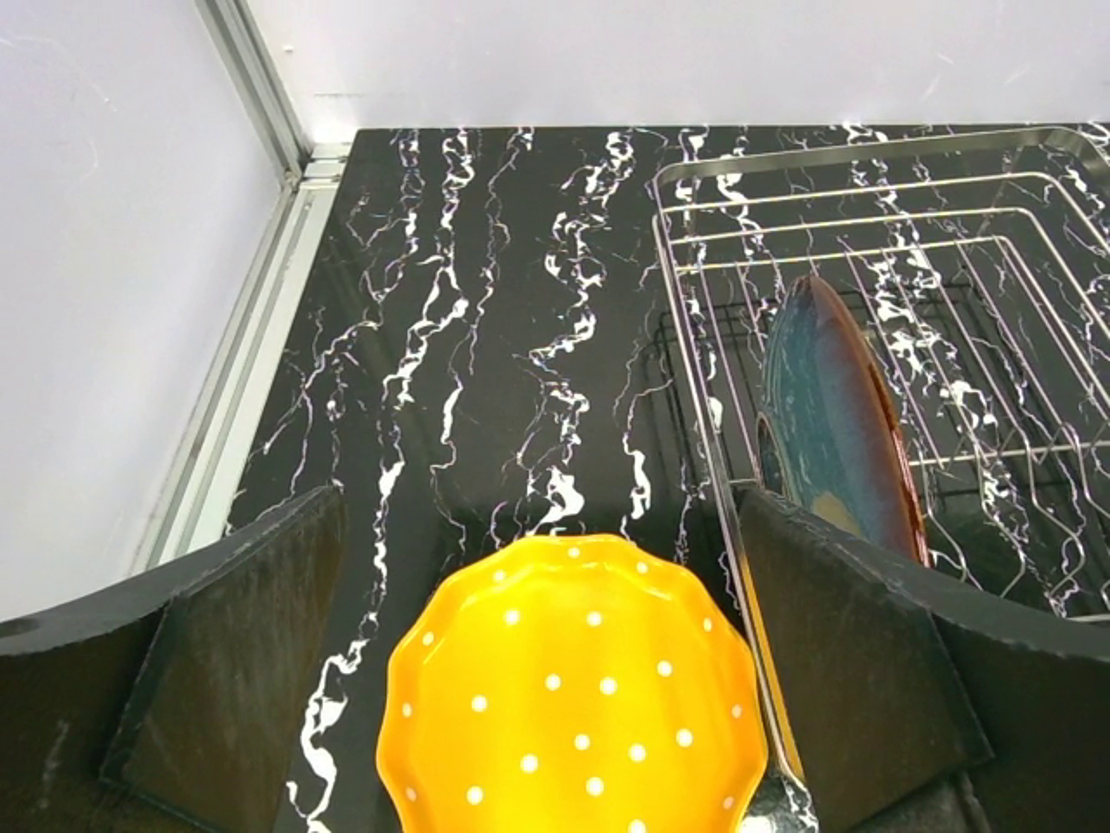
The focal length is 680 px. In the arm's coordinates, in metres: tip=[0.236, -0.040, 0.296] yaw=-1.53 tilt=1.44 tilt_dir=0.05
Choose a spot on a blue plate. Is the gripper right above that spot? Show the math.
Blue plate: pixel (833, 408)
Spot straight below the gripper: (578, 710)
Offset right in the image ≈ 0.102 m
Offset up in the image ≈ 0.079 m
Image right, in the arm's axes = (cos(yaw), sin(yaw)) = (cos(-1.53), sin(-1.53)) = (0.041, -0.999)
Image up, in the arm's axes = (-sin(yaw), cos(yaw)) = (0.999, 0.041)
Move = offset right × image right + offset up × image up = 0.102 × (0.041, -0.999) + 0.079 × (0.999, 0.041) = (0.083, -0.099) m
Goal = tip + move = (0.236, -0.040) + (0.083, -0.099) = (0.319, -0.139) m
Length of the move = √(0.083² + (-0.099)²) = 0.129 m
Lined up (within 0.02 m)? 0.129 ≥ 0.02, so no
